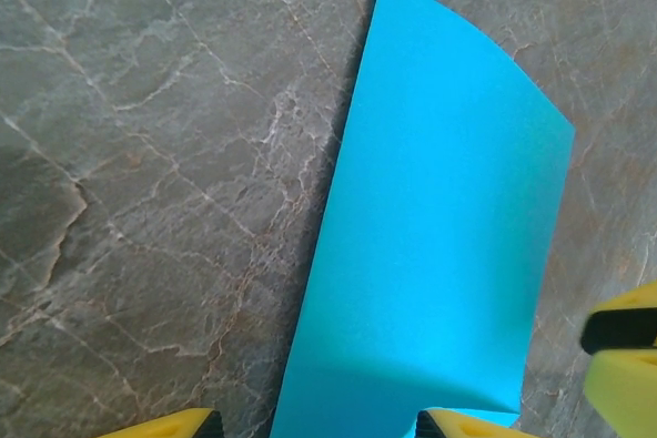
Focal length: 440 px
the sheet at (x=441, y=255) side relative to gripper (left/right): Right.
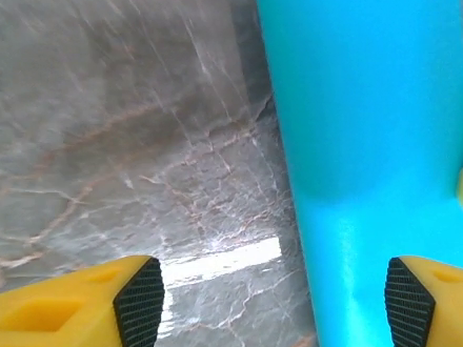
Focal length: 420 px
the paper at (x=368, y=79) side relative to gripper (left/right): Right.
